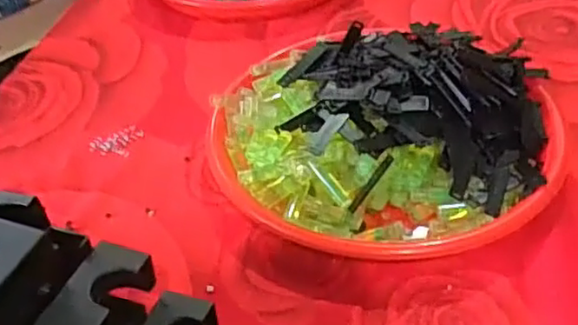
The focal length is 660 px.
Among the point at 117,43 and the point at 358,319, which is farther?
the point at 117,43

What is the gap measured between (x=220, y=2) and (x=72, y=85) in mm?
180

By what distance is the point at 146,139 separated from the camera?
0.525m

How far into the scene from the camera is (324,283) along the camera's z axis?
0.412 m

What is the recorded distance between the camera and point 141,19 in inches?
26.14

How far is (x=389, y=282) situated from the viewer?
40.6 centimetres

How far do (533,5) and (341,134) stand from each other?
0.302m

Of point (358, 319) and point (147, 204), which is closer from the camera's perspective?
point (358, 319)

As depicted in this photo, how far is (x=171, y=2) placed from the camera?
0.679 meters

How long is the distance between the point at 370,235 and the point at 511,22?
0.306 meters

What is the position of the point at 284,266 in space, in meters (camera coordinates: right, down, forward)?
(-0.003, 0.067, 0.425)

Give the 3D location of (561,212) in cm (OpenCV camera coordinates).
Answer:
(18.1, 3.3, 43.3)

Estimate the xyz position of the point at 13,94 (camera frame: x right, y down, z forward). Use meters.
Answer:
(-0.242, -0.060, 0.579)

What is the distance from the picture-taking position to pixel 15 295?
29.2 centimetres

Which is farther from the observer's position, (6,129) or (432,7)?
(432,7)

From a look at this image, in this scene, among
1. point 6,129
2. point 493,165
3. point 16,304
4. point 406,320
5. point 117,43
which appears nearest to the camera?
point 16,304

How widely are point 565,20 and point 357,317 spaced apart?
384 millimetres

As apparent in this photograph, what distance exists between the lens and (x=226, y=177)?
0.453 metres

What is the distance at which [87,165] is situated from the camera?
0.507m

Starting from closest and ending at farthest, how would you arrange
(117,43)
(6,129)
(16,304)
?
(16,304)
(6,129)
(117,43)

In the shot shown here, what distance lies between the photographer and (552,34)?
0.598 m

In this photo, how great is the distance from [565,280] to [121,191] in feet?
1.009

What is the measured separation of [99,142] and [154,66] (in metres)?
0.113
